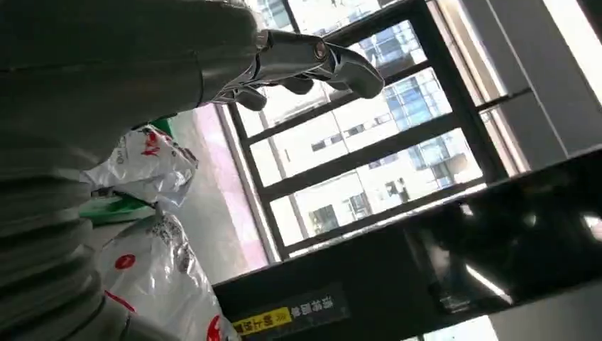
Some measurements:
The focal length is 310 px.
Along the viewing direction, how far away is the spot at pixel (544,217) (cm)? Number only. 37.5
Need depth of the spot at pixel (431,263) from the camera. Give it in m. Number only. 0.389
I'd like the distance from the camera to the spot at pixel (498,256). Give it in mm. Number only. 379
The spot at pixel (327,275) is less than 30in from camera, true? Yes.
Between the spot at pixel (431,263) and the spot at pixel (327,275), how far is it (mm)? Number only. 136
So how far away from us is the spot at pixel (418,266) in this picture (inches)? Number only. 15.4
